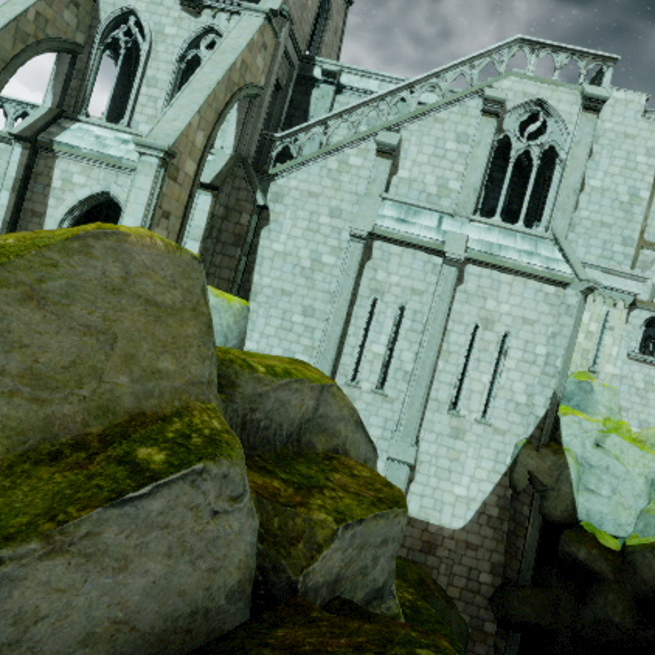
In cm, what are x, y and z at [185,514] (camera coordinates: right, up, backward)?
(-121, -160, -447)

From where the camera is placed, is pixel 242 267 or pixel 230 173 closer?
pixel 230 173

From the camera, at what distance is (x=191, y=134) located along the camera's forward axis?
13437mm

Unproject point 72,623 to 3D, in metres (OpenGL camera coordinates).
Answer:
(-1.79, -2.08, -3.76)

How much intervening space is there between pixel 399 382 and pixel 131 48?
1754 cm

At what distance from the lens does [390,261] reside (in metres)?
16.3

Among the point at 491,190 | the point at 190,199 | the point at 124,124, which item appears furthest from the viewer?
the point at 491,190

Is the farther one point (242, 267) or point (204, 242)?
point (242, 267)

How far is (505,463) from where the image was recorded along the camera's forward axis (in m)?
15.8

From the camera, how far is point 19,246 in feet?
17.9

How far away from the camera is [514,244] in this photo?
15875mm

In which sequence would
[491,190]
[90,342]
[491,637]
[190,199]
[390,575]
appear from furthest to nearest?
1. [491,190]
2. [491,637]
3. [190,199]
4. [390,575]
5. [90,342]

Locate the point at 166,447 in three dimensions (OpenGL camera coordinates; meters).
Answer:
(-1.47, -1.10, -4.77)

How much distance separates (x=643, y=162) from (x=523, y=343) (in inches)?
378

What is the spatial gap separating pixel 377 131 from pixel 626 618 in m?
16.0

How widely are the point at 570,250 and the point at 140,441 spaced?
49.3ft

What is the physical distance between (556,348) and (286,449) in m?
11.1

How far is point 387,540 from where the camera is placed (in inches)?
272

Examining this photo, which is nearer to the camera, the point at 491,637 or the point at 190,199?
the point at 190,199

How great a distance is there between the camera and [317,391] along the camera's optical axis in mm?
8170

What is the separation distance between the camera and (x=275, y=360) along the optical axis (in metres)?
8.83

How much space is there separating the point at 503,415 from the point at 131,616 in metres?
13.8

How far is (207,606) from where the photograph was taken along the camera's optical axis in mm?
4601
